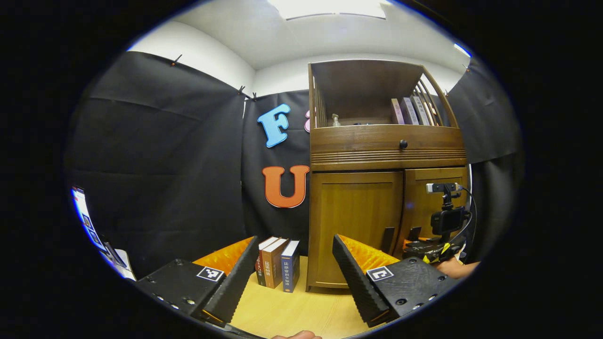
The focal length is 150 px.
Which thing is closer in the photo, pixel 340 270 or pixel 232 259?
pixel 232 259

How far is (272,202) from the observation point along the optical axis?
0.927 meters

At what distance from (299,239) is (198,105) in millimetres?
1124

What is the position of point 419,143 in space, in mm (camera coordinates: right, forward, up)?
(352, 336, 95)

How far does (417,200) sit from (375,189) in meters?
0.140

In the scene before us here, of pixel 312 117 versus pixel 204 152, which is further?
pixel 204 152

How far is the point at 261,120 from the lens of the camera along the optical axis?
102.1 centimetres

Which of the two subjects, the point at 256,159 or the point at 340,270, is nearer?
the point at 340,270

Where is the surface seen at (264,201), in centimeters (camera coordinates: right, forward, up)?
(-23.3, 93.7, -22.1)

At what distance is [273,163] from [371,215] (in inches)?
28.51

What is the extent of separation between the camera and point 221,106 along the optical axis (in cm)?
80.4

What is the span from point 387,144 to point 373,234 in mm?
300

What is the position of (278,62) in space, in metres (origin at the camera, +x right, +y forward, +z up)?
(-0.347, 1.777, 1.976)

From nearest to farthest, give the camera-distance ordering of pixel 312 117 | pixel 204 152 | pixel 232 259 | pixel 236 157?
pixel 232 259
pixel 312 117
pixel 204 152
pixel 236 157

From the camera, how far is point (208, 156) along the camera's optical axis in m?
0.719

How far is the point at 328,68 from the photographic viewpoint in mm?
550

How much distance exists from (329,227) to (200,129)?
0.825m

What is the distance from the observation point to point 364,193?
1.261 ft

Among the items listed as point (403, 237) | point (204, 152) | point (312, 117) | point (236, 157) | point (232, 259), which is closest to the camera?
point (232, 259)

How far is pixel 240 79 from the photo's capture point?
5.293 feet

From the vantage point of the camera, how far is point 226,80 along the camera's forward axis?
138.2 cm

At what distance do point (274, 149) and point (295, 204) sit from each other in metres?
0.427

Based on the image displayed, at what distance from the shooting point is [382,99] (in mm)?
717
